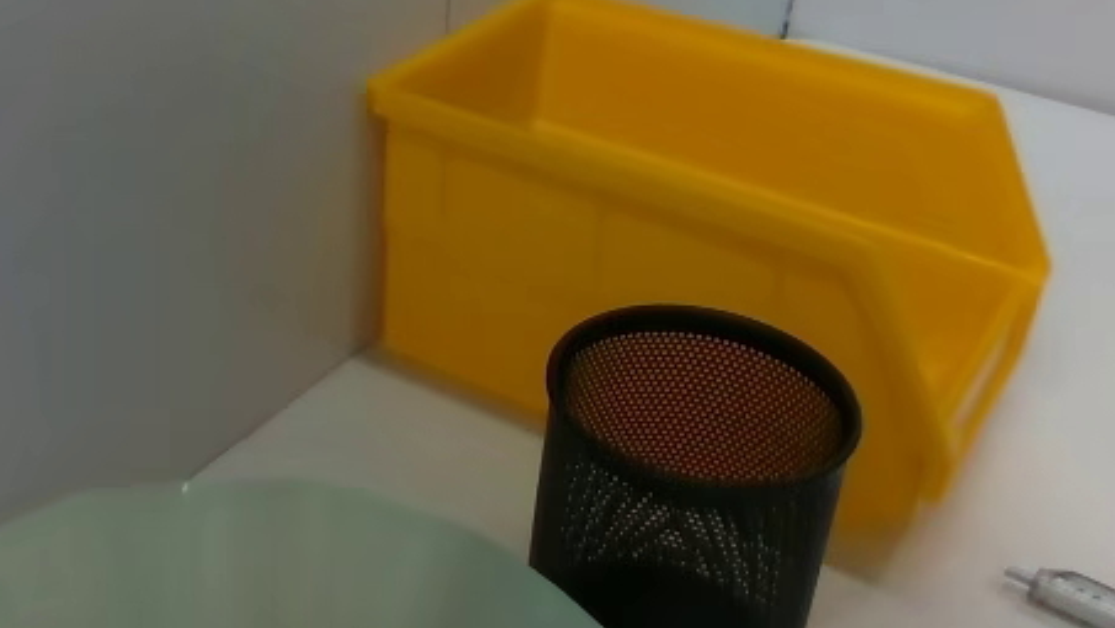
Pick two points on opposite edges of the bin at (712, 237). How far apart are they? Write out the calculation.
True span ≈ 25.3 cm
Edges: (367, 83), (1011, 374)
Span in pixels = √((1011 - 367)² + (374 - 83)²) = 707 px
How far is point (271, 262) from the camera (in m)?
0.52
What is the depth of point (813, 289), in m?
0.46
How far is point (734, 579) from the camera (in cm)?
38.6
